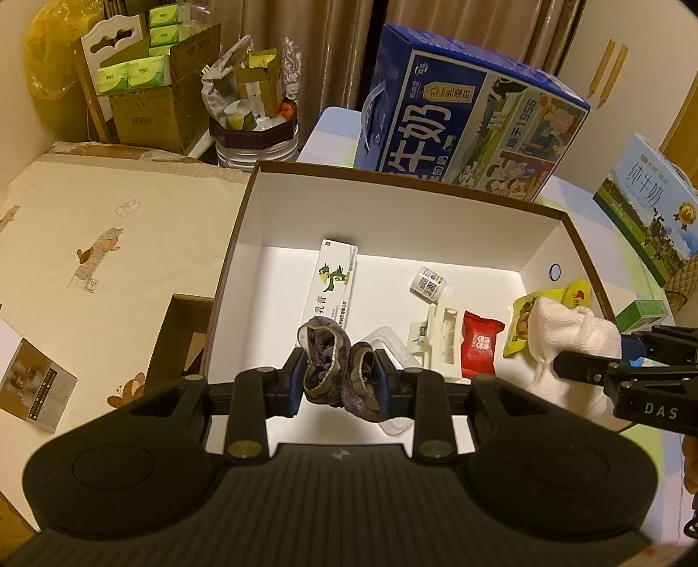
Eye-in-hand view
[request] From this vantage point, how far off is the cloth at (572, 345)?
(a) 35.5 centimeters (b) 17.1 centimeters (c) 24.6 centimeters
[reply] (b)
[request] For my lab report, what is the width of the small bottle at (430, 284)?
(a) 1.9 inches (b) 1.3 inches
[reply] (b)
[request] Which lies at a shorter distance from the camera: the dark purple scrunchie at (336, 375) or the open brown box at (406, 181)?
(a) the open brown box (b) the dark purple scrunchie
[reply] (b)
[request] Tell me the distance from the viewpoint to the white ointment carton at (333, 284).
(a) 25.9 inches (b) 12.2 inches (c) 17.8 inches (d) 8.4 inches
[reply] (b)
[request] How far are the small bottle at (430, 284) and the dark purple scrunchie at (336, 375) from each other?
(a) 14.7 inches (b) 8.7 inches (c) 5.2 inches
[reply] (b)
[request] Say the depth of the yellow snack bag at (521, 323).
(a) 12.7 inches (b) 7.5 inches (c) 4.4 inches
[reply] (a)
